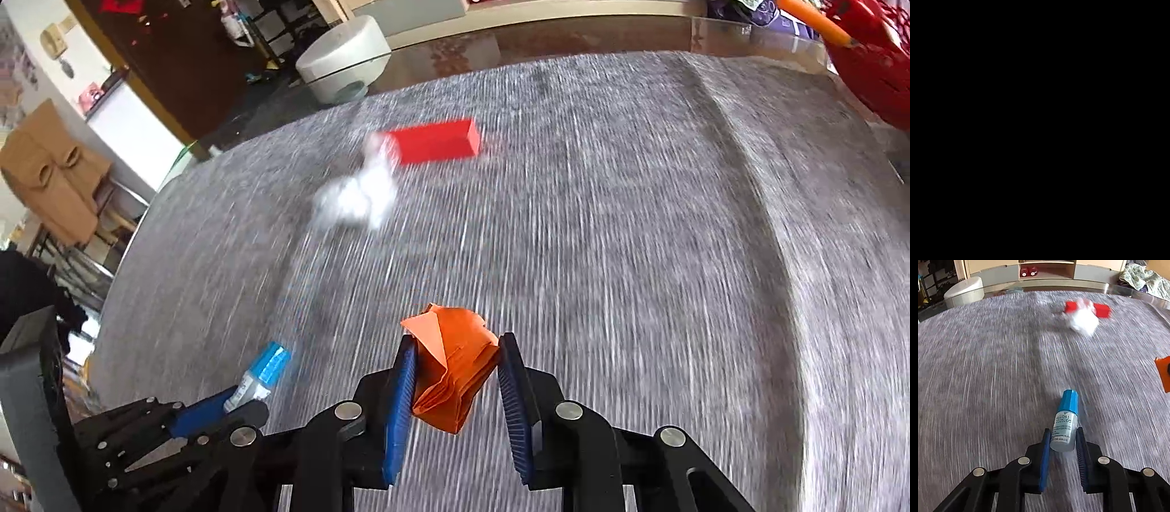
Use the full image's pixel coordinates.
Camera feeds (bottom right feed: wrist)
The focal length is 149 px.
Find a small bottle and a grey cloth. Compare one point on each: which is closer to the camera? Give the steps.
Small bottle: pixel (1065, 425), depth: about 11.3 cm
Grey cloth: pixel (967, 384), depth: about 14.6 cm
Compare the depths: 11.3 < 14.6
Closer: small bottle
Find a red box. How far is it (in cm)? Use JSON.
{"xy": [1103, 309], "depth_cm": 22.0}
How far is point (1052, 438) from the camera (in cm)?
10.8
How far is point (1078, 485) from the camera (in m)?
0.112
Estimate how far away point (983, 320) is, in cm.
20.4
